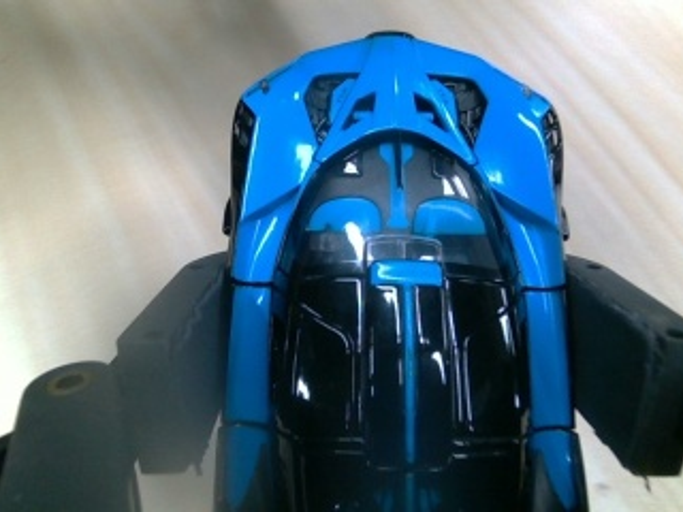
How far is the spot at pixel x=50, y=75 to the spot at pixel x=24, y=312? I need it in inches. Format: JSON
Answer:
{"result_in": 4}
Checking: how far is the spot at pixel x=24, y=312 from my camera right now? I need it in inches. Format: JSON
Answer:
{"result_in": 6}
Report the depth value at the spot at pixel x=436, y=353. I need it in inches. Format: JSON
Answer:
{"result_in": 3}
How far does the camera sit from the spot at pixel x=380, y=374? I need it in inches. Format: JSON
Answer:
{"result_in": 3}
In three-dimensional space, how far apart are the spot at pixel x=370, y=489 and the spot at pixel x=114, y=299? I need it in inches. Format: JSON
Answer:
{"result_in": 5}
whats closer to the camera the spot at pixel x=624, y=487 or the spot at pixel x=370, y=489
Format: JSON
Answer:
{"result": "spot at pixel x=370, y=489"}
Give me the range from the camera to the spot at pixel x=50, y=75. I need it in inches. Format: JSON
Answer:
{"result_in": 7}
